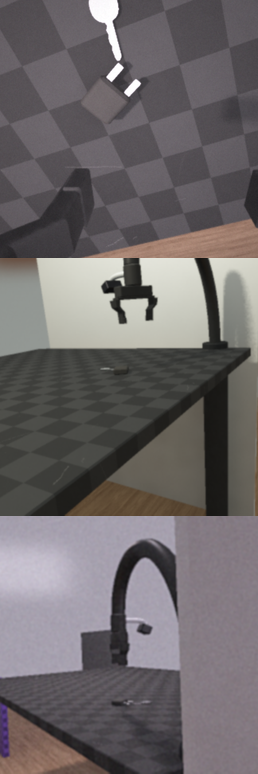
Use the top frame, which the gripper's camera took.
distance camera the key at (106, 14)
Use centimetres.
Roughly 18.2 centimetres.

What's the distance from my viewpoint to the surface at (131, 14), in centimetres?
Estimated at 18.2 centimetres.

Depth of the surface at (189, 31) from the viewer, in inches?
About 7.2 inches.

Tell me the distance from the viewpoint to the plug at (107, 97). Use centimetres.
Roughly 20.1 centimetres.

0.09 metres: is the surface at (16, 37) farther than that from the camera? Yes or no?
yes

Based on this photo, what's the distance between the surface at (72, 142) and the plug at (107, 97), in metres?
approx 0.080 metres

